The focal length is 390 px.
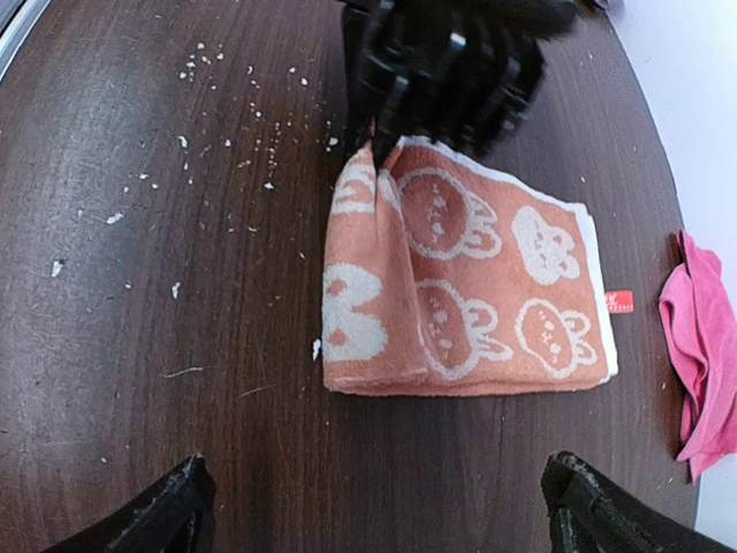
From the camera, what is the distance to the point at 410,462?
173mm

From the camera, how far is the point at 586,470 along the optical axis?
7.5 cm

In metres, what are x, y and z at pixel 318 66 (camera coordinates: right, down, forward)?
(-0.032, -0.118, 0.200)

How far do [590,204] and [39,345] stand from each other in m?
0.377

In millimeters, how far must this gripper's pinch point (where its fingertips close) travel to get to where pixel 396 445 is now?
84

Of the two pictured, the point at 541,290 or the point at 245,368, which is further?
the point at 541,290

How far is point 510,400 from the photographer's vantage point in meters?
0.209

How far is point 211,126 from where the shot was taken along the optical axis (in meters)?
0.165

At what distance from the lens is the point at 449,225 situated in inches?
7.88

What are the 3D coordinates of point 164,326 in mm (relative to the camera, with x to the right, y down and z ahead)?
(-83, 21, 139)

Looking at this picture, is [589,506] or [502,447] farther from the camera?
[502,447]

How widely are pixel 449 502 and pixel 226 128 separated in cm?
21.8

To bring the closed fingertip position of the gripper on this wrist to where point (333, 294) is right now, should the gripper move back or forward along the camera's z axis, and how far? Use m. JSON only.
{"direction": "forward", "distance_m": 0.051}

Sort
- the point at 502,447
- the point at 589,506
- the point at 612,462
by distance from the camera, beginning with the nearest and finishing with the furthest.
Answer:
1. the point at 589,506
2. the point at 502,447
3. the point at 612,462

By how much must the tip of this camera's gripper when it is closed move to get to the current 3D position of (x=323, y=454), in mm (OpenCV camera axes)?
(-24, 23, 63)

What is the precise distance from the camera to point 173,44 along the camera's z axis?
16.3 centimetres

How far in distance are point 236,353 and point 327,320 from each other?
4.2 cm

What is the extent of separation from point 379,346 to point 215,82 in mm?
151

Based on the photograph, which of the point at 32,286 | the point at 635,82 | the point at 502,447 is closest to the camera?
the point at 32,286

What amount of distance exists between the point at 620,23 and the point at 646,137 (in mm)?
302

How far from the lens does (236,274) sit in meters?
0.157

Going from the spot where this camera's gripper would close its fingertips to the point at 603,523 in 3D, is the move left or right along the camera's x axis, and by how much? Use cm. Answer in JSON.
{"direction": "right", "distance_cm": 4.7}

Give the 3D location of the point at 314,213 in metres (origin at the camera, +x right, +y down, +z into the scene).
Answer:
(-0.028, -0.028, 0.180)

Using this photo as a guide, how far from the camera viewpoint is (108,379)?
0.123 m

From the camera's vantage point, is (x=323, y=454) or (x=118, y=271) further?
(x=323, y=454)

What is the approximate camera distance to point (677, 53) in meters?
0.428

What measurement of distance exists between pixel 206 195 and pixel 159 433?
10.2 cm
